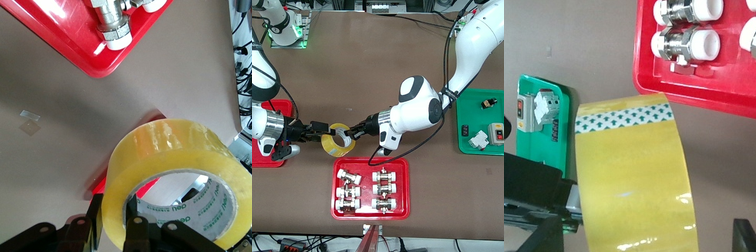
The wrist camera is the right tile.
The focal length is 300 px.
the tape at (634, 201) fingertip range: 2.7 centimetres
